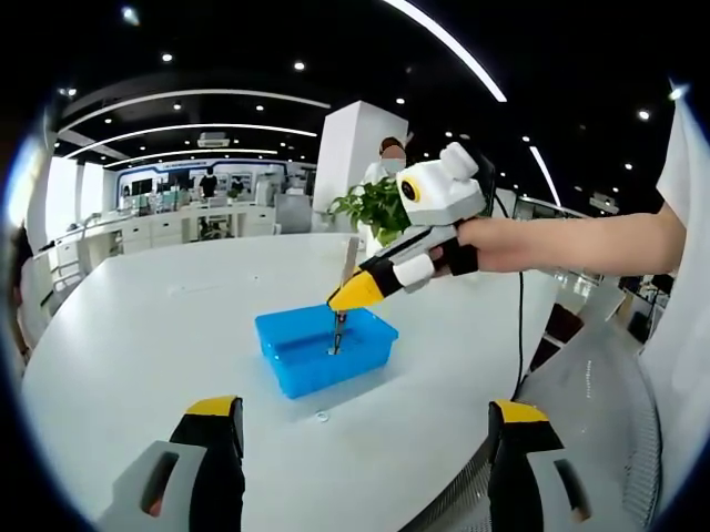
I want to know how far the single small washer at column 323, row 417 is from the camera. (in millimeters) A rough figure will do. about 228 millimetres
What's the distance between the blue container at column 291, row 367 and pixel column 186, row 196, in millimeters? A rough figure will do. about 5129 millimetres
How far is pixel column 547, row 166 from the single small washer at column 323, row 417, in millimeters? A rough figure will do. about 4621 millimetres
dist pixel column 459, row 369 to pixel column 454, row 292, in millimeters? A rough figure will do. about 370 millimetres
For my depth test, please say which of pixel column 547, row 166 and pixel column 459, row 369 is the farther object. pixel column 547, row 166
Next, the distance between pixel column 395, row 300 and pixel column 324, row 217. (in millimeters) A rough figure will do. about 2575 millimetres
